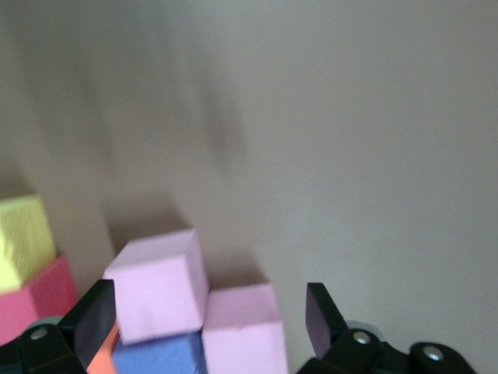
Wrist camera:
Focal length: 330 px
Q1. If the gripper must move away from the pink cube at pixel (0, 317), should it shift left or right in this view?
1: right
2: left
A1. 1: right

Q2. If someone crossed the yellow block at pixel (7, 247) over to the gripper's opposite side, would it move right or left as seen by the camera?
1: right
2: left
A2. 1: right

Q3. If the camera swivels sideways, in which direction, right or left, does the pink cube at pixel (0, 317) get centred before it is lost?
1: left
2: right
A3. 1: left

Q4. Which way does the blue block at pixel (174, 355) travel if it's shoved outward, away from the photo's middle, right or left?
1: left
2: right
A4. 1: left

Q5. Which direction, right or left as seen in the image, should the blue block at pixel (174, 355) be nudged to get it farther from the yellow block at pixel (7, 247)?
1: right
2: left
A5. 1: right

